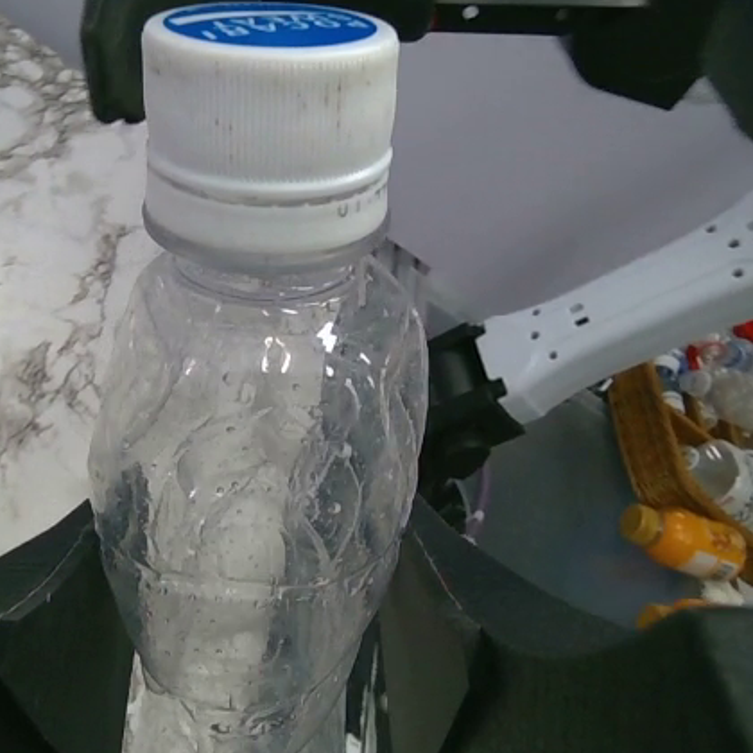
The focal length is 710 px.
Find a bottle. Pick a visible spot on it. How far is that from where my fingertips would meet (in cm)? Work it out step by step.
Where the fingertips would meet: pixel (260, 488), depth ≈ 14.9 cm
Bottle: pixel (700, 547), depth ≈ 72.4 cm
Forward = object depth - fingertip depth = 72.4 - 14.9 = 57.5 cm
Right of the fingertips ≈ 43.0 cm
Down from the fingertips ≈ 13.5 cm
Total distance = √(forward² + right² + down²) = √(57.5² + 43.0² + 13.5²) = 73.1 cm
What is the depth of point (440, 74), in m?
0.643
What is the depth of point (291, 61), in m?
0.069
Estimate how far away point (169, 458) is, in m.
0.090
